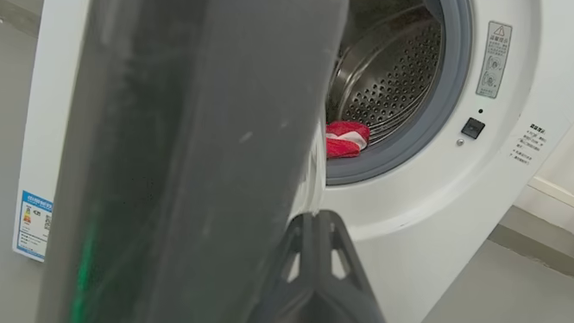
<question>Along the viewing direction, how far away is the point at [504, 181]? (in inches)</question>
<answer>18.9 inches</answer>
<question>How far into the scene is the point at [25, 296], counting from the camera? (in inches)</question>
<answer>23.6 inches</answer>
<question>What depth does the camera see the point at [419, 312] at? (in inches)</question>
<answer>22.9 inches</answer>
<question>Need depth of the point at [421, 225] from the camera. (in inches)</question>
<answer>20.5 inches</answer>
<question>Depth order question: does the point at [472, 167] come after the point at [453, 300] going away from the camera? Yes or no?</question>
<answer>no</answer>
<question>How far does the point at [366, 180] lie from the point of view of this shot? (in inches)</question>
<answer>20.8 inches</answer>
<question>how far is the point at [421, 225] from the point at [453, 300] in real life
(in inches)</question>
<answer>22.0 inches</answer>
